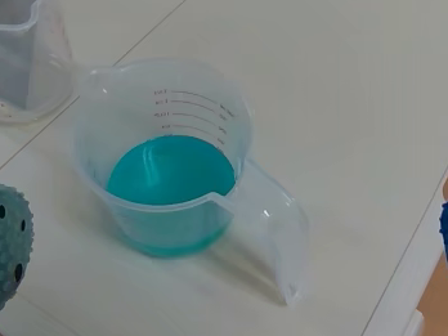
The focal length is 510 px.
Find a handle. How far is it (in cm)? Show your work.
Pixel: (289, 243)
Edge pixels: (256, 241), (302, 209)
Size in pixels = sqrt((302 - 256)^2 + (241 - 209)^2) = 56 px
Physical size: about 3.6 cm
Depth = focal length * physical size / size in pixels = 510 * 3.6 / 56 = 32.8 cm
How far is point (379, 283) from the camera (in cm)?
31.9
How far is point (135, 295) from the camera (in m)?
0.30
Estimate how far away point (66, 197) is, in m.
0.32
